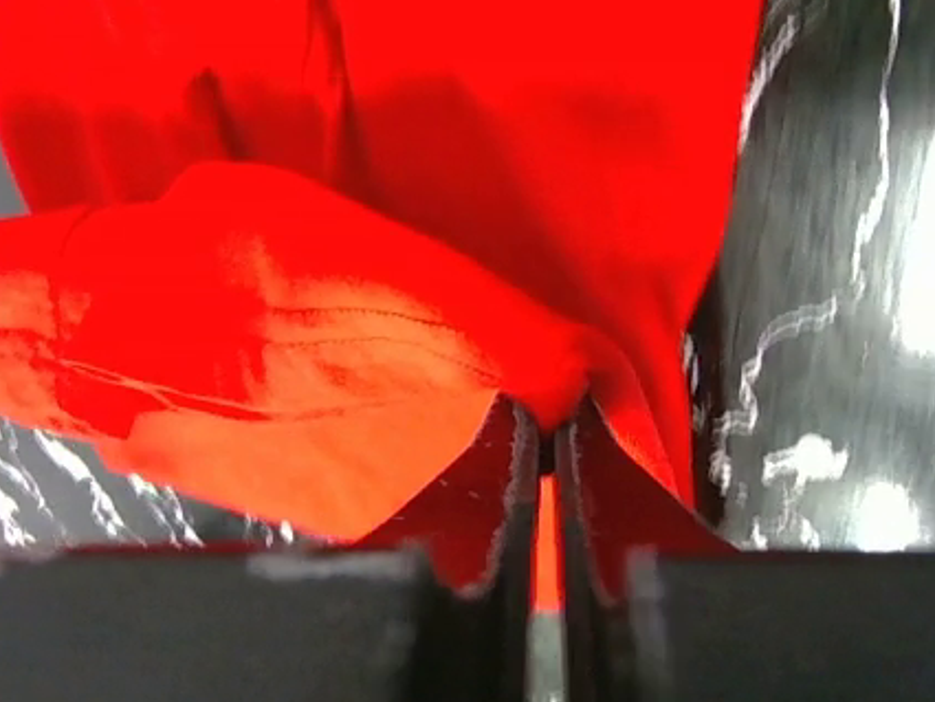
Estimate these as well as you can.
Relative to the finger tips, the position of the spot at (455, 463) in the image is lower.
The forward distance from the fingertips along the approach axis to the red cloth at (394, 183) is 8.3 cm.
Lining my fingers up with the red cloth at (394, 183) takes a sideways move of 4.0 cm left.
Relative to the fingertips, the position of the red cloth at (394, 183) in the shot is higher.
